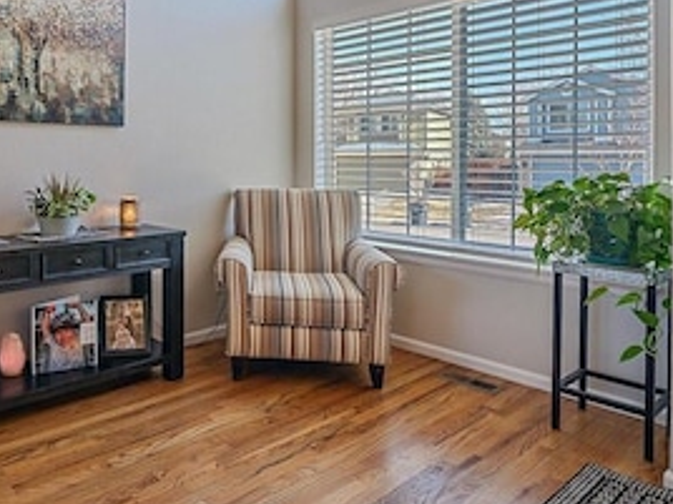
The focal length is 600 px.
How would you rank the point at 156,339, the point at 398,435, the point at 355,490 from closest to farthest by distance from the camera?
the point at 355,490 < the point at 398,435 < the point at 156,339

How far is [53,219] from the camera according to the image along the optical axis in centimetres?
243

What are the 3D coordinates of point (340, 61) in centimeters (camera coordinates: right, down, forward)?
(-1, -121, 375)

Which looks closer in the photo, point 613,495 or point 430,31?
point 613,495

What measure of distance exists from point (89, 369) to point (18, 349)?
0.34 metres

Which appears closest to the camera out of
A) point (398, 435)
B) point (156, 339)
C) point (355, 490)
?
point (355, 490)

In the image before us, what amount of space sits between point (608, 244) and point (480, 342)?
3.19 feet

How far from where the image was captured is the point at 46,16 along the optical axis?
240 centimetres

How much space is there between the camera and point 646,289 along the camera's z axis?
2.58 metres

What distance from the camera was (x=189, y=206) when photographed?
330 cm

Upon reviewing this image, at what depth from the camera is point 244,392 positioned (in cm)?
284

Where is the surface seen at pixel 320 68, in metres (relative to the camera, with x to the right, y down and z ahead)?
(-0.14, -1.19, 3.81)

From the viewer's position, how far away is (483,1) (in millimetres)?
3196

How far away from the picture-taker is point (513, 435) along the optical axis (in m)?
2.72

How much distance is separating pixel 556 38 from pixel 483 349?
5.09ft

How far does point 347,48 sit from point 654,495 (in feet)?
8.42

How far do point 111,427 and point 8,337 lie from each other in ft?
2.08

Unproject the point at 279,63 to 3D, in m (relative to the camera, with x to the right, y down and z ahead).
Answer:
(-0.39, -1.23, 3.77)

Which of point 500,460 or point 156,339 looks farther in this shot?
point 156,339

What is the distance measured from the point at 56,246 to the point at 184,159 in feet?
3.55

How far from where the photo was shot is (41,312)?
253 cm

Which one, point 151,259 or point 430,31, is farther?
point 430,31

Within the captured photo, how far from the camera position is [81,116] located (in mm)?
2633
